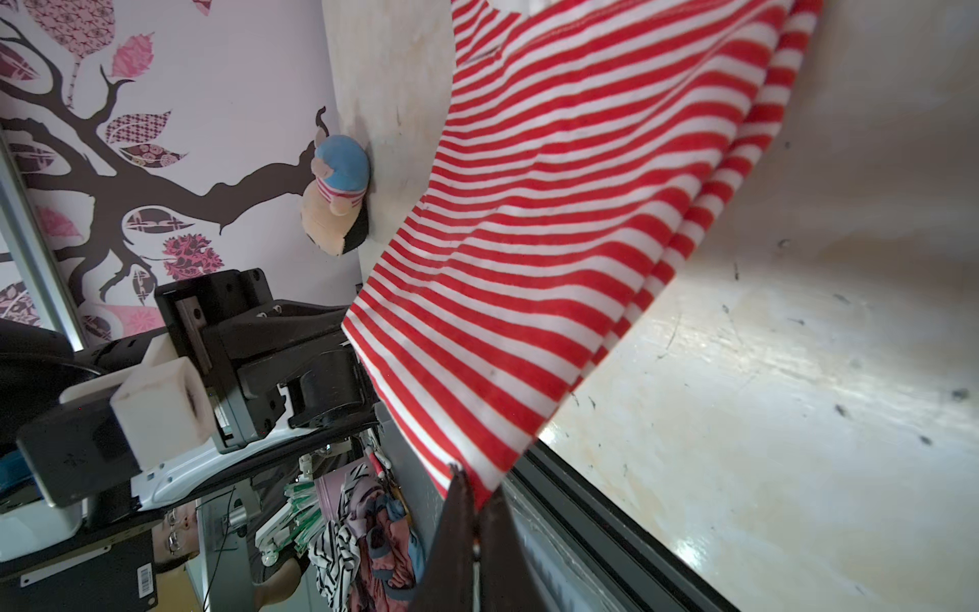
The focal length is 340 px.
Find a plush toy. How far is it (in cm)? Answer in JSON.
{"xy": [334, 211], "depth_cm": 49.6}
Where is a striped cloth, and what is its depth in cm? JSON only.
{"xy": [617, 109], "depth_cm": 14.0}
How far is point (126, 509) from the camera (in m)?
0.387
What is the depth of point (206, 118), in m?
0.575
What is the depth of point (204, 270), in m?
0.618
